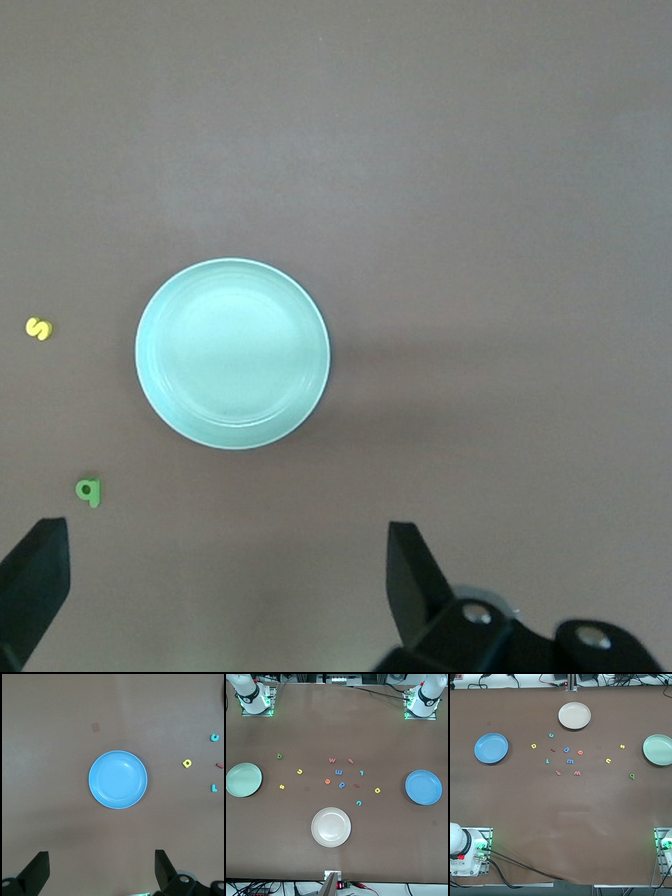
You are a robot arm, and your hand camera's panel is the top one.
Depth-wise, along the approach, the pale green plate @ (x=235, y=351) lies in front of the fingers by forty-one centimetres.
